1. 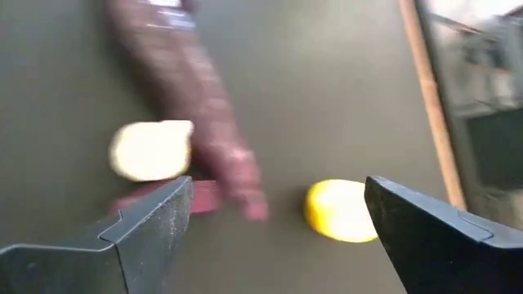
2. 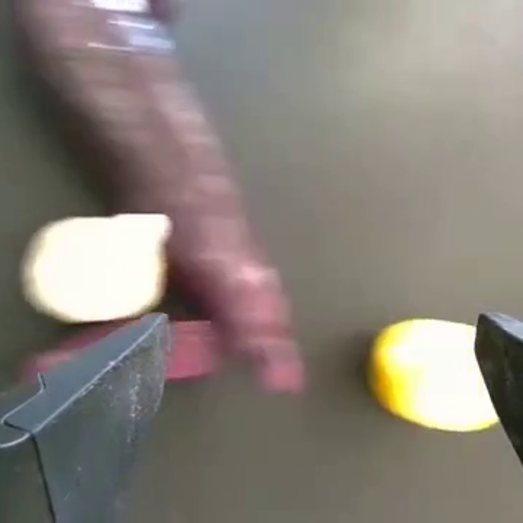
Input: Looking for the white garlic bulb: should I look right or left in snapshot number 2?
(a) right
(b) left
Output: b
